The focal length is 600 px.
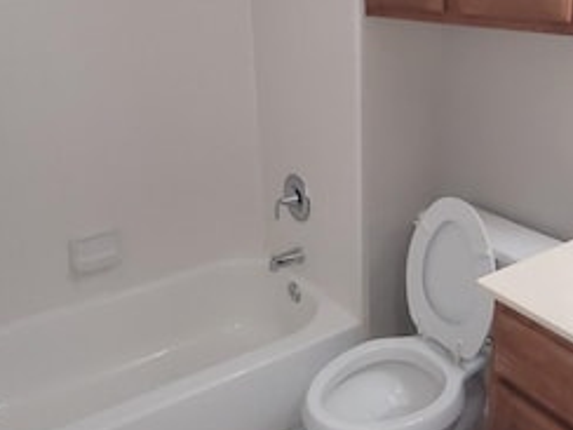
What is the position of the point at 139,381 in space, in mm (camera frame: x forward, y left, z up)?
(2483, 531, -612)

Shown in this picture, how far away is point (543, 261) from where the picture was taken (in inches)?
51.2

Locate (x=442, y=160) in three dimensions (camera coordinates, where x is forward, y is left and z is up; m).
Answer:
(2.11, -0.58, 0.20)

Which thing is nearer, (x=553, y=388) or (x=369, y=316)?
(x=553, y=388)

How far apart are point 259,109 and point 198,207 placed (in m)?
0.48

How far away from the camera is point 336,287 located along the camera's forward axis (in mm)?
2232

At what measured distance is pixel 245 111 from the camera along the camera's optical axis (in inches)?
99.2

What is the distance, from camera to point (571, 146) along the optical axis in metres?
1.62

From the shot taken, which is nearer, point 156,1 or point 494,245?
point 494,245

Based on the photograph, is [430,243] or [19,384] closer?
[430,243]

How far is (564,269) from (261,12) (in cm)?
155

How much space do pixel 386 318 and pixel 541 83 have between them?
3.35 ft

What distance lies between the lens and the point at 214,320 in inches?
106

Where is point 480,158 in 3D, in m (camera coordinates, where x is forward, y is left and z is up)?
(1.96, -0.67, 0.19)

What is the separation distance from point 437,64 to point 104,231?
1.41 meters

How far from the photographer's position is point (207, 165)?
2.55 meters

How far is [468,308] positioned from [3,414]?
1.66m

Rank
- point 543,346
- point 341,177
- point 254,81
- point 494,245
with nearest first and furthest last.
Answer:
point 543,346
point 494,245
point 341,177
point 254,81

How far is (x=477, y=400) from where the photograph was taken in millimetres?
1890

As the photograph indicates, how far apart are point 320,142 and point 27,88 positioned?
3.35 ft

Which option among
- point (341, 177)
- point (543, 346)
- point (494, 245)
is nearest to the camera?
point (543, 346)

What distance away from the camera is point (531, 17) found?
48.4 inches

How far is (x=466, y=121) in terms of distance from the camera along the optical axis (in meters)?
1.97
